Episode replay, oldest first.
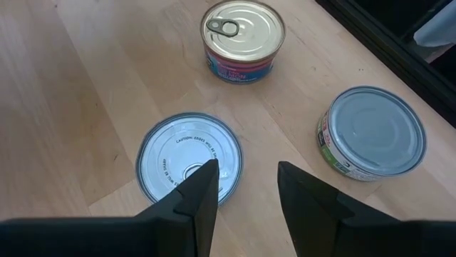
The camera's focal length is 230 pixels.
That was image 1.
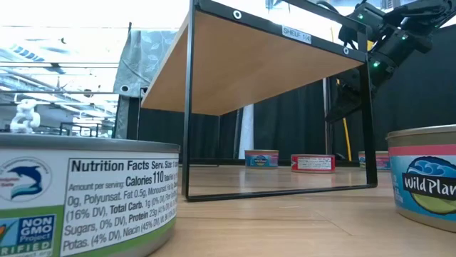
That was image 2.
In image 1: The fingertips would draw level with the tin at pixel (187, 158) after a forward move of 6.9 cm.
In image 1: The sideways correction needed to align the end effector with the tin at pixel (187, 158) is 4.4 cm to the left.
